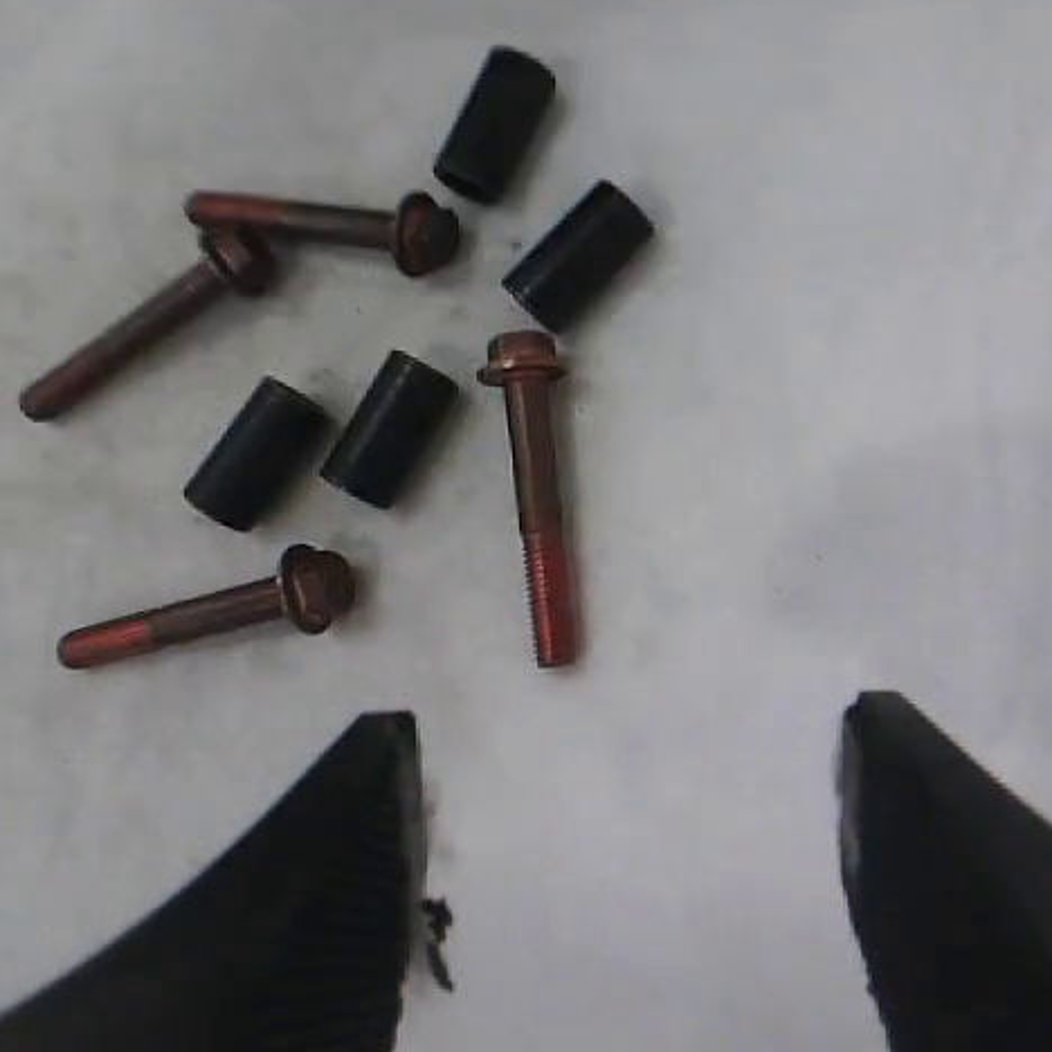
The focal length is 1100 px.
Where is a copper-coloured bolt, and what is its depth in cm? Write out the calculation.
Location: (524, 365)
Edge pixels: (520, 331), (535, 654)
Size in the image = √((535 − 520)² + (654 − 331)²) = 323 px
Real size ≈ 7.1 cm
Depth = focal length × real size / size in the image = 1100 × 7.1 / 323 = 24.2 cm
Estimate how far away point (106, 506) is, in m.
0.268
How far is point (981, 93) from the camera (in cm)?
23.7
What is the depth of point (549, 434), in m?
0.246
